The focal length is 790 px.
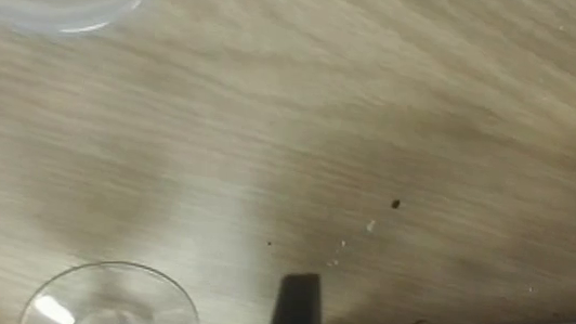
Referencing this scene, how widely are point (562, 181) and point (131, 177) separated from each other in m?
0.207

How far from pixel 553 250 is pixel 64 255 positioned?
0.243 metres

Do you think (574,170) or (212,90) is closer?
(212,90)

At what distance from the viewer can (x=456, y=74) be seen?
1.158 feet

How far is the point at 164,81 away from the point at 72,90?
3.6 cm

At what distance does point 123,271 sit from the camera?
1.233ft

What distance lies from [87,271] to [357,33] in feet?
0.532

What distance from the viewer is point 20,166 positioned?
34.5 centimetres

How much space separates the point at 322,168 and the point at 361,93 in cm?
4.0

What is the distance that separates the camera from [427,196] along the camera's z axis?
0.381m

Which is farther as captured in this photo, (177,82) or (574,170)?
(574,170)

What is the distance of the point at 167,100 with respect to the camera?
341 millimetres

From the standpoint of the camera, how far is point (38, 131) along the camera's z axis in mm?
340

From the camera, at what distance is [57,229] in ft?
1.184

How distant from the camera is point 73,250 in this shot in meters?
0.367

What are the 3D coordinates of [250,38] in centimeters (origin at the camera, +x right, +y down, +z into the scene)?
(-1.4, -5.0, 33.4)

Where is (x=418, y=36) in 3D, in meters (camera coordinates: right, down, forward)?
(0.057, -0.054, 0.343)

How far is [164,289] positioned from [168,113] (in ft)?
0.297

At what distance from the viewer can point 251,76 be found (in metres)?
0.341

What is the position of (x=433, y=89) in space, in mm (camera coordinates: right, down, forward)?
(66, -33, 355)
